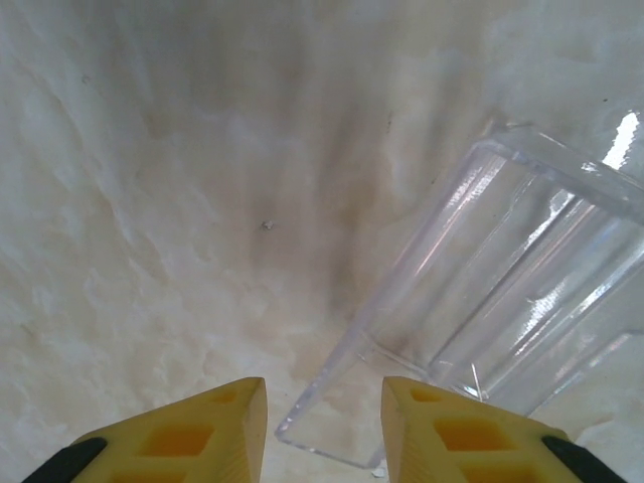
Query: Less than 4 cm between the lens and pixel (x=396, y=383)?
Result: No.
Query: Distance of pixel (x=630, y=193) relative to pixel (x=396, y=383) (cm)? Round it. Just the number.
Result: 10
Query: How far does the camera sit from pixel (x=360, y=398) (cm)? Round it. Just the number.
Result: 19
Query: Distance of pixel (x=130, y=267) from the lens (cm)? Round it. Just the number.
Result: 19
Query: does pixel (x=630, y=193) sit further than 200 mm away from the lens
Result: No.
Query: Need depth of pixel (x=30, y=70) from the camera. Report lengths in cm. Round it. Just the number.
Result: 15
